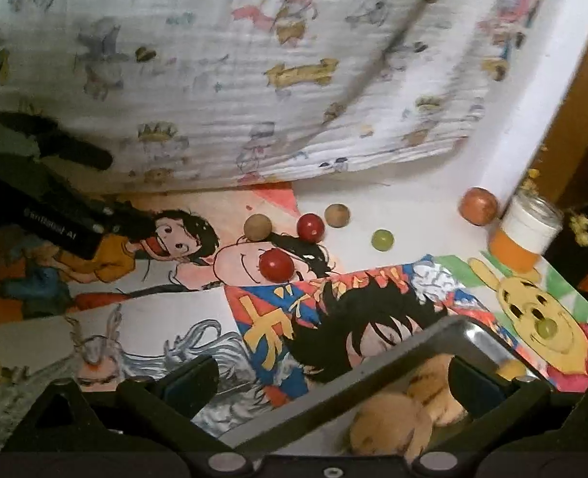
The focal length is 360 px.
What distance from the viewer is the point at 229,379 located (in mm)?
225

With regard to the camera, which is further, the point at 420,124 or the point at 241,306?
the point at 420,124

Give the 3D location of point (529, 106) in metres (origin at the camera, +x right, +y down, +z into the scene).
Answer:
(0.393, -0.239, 0.494)

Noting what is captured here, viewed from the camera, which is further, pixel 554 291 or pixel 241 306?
pixel 554 291

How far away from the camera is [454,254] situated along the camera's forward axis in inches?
17.78

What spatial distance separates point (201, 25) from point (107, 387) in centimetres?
27.4

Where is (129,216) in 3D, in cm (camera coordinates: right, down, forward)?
(-10.8, -1.7, 22.0)

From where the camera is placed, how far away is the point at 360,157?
0.415 metres

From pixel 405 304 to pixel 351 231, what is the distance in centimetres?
12.0

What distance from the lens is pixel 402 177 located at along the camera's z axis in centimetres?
51.2

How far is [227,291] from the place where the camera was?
277mm

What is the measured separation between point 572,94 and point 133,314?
2.139 feet

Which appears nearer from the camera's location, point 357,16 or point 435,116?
point 357,16

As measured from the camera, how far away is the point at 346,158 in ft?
1.348

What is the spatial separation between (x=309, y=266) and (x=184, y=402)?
261 mm

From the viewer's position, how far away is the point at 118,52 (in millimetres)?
240

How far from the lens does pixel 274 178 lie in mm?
392

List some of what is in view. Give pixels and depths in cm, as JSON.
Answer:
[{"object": "tan fruits", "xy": [388, 425], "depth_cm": 18.2}]
